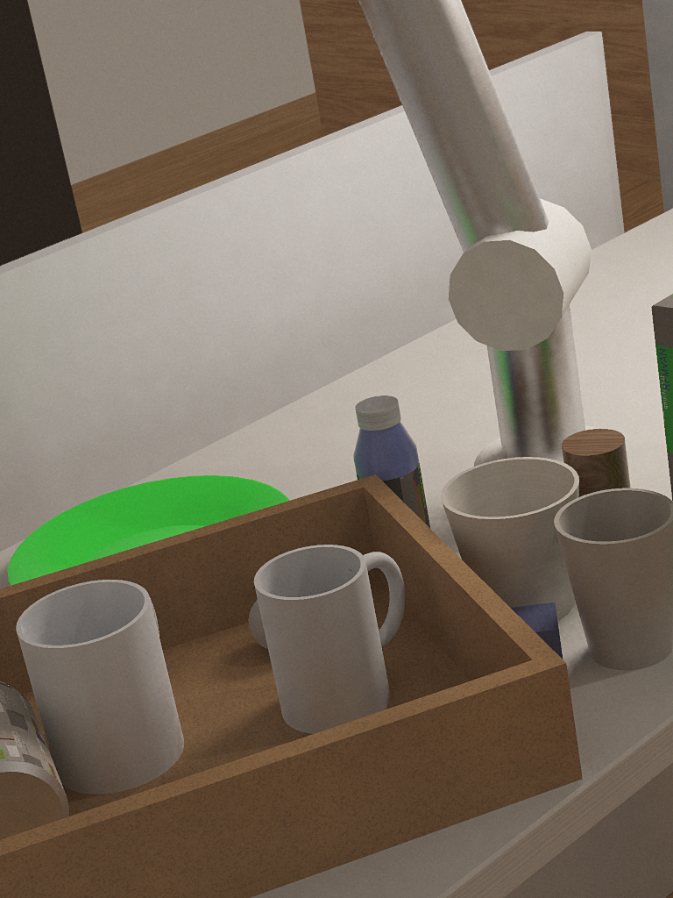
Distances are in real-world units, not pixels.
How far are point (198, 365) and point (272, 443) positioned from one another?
0.147 metres

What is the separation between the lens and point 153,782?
107.8 centimetres

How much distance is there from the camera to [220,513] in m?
1.393

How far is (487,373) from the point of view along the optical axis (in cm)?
158.5

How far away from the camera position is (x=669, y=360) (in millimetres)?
1106

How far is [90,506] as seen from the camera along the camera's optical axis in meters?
1.416

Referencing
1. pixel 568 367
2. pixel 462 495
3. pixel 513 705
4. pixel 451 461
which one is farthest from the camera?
pixel 451 461

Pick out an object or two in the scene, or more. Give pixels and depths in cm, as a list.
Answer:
- mug (102, 686): 104.8 cm

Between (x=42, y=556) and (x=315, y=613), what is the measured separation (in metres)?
0.366

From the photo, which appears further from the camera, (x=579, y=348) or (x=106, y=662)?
(x=579, y=348)

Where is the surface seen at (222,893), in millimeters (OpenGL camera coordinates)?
(-60, -233, -959)

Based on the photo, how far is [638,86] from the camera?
5.053 metres

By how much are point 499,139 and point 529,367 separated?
0.526 ft

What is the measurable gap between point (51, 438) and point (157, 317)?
0.146 metres

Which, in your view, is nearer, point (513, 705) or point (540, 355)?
point (513, 705)

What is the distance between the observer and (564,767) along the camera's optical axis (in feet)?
3.299

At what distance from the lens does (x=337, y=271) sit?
172.7 centimetres

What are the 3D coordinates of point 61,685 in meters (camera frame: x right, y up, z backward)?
(-0.158, -0.136, -1.048)
